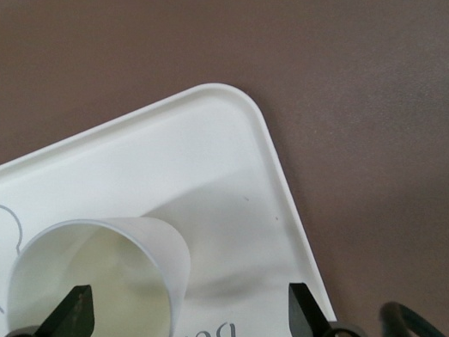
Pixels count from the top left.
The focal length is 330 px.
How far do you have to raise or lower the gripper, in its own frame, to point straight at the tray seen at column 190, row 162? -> up 2.3 in
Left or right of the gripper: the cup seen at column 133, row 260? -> left
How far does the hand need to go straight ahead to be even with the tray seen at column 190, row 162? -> 2.3 in
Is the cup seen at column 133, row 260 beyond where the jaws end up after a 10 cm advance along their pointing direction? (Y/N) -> N
